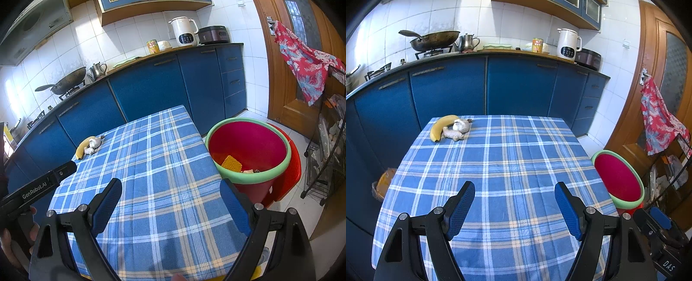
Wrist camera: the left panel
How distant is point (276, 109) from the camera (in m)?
0.97

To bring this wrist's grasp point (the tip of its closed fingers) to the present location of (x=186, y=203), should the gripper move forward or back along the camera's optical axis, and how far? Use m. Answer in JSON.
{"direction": "forward", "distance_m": 0.087}

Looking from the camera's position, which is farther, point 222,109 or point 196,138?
point 222,109

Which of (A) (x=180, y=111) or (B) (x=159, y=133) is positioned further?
(A) (x=180, y=111)

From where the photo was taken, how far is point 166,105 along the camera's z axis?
0.88 meters

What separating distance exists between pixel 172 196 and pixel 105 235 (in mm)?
162

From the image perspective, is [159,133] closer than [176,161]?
No

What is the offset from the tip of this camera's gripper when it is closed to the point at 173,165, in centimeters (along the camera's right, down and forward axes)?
(0.3, 1.3, 17.0)

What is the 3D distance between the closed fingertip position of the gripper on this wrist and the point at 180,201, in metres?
0.12

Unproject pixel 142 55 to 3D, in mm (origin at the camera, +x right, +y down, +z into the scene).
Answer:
(-289, -854, 1056)

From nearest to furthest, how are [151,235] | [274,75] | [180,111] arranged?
[151,235] < [180,111] < [274,75]

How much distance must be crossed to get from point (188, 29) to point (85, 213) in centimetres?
119.5

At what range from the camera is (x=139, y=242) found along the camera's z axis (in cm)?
17.3

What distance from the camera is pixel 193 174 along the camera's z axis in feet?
0.87

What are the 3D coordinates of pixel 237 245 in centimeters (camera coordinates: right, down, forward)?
(9.4, 14.8, 13.0)

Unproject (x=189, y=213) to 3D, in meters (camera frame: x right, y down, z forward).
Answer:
(0.029, 0.118, 0.199)

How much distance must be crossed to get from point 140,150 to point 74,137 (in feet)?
1.92

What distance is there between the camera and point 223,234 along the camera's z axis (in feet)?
0.50

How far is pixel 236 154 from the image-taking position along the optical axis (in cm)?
45.5

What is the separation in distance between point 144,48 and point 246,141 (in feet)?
4.02

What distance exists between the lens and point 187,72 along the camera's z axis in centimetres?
83.1

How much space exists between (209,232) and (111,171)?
29.1cm

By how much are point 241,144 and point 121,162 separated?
40.1 cm

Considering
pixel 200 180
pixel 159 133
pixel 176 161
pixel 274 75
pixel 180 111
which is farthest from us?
pixel 274 75

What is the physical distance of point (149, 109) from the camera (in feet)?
2.73

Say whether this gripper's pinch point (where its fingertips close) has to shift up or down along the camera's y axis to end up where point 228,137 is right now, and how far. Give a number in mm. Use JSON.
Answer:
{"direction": "up", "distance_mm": 57}

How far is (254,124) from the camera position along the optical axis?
0.37 metres
